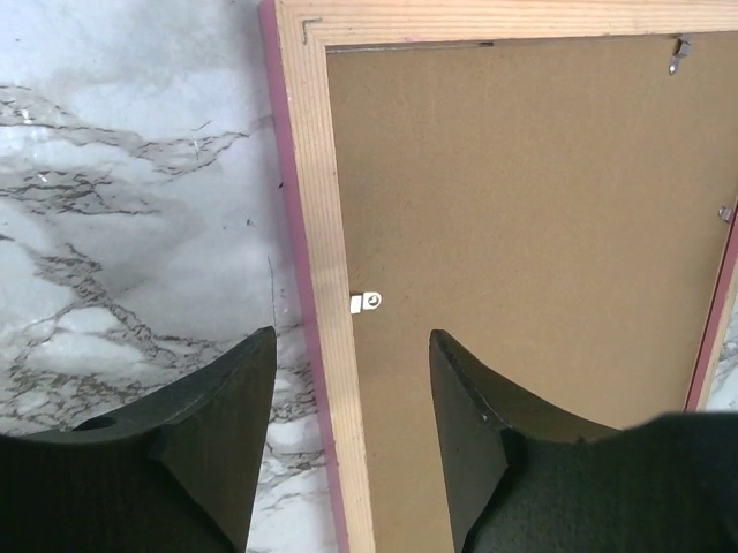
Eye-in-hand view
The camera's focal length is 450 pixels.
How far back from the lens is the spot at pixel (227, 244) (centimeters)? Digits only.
17.4
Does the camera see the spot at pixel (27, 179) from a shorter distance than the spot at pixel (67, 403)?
Yes.
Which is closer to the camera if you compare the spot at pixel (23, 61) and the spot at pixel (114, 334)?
spot at pixel (23, 61)
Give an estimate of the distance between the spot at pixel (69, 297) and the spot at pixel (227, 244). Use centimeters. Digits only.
5.6
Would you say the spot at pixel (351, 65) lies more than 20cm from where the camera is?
No.
